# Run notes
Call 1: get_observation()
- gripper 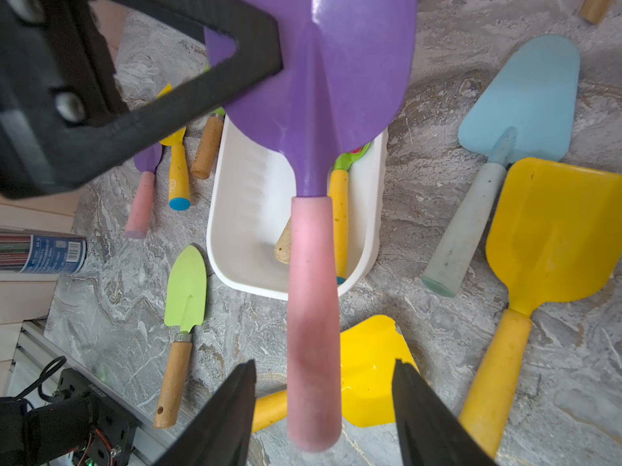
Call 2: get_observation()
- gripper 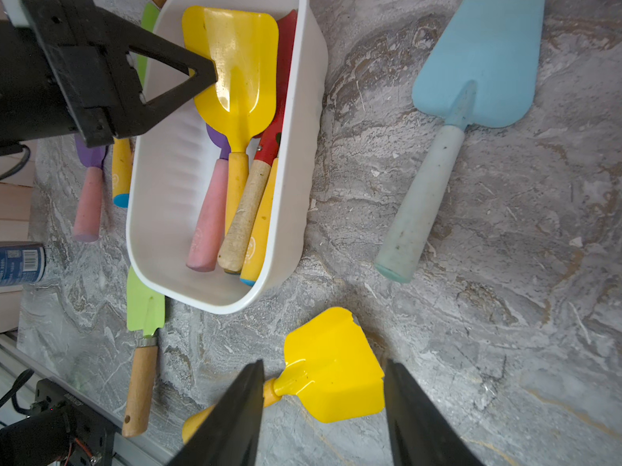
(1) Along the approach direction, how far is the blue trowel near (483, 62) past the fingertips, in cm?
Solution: 14.5 centimetres.
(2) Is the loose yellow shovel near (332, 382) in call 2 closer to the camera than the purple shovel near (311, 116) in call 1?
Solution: No.
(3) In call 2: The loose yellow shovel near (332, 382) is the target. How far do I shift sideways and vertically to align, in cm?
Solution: Right 0.4 centimetres, then down 11.2 centimetres.
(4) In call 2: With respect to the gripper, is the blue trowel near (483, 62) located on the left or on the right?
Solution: Right.
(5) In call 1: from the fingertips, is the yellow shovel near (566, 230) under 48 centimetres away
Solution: Yes.
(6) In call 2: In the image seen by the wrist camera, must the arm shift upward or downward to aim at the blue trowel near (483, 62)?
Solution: Up.
